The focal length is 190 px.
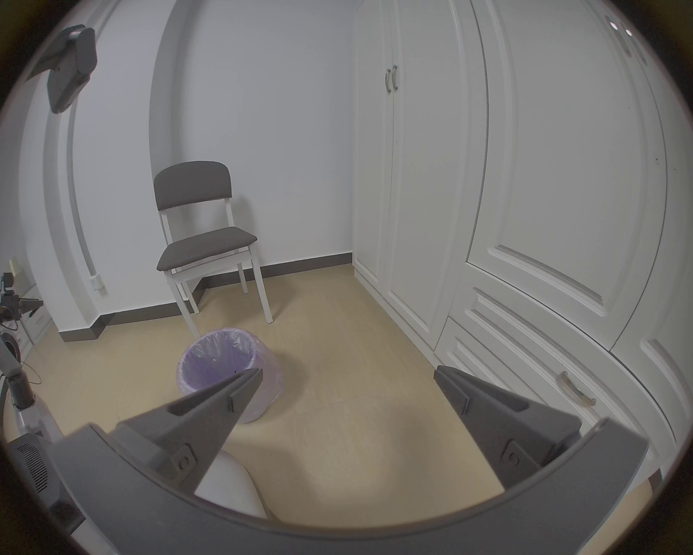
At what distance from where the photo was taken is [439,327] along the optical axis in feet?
1.918

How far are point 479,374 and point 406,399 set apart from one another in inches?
9.89

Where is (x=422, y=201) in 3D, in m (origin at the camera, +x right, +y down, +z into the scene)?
(0.252, -0.253, 0.563)

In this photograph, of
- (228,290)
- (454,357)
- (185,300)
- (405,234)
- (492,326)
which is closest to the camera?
(492,326)

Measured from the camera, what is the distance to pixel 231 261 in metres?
0.655

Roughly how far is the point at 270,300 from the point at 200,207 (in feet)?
2.390

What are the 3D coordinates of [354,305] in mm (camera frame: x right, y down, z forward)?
(48, 148, 1029)

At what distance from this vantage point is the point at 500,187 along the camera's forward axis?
1.027ft

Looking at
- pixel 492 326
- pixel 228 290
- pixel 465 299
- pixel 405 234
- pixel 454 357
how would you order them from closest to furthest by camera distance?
1. pixel 492 326
2. pixel 465 299
3. pixel 454 357
4. pixel 405 234
5. pixel 228 290

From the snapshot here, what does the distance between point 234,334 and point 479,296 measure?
2.288ft

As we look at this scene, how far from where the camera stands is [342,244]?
140.3 centimetres

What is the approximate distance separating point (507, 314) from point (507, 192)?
0.276m

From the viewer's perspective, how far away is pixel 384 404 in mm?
541

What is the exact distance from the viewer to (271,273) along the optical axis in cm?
129.3

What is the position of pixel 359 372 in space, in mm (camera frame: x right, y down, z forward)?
(52, 352, 656)

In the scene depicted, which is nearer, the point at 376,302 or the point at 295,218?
the point at 376,302

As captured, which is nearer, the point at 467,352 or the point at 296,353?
the point at 467,352

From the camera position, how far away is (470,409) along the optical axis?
60mm

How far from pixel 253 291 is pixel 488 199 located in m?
1.251

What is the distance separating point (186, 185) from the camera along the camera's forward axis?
66.6 cm

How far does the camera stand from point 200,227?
3.200 feet

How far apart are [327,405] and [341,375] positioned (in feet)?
0.421

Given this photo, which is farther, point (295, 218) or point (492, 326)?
point (295, 218)
